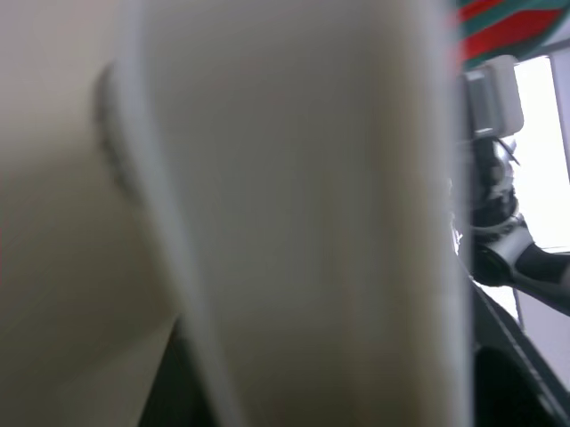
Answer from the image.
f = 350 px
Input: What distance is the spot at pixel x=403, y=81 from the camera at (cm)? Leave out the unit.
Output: 8.0
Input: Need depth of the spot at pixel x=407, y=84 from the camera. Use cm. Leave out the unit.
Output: 8.1
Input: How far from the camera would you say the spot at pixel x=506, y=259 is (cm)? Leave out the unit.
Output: 35.4
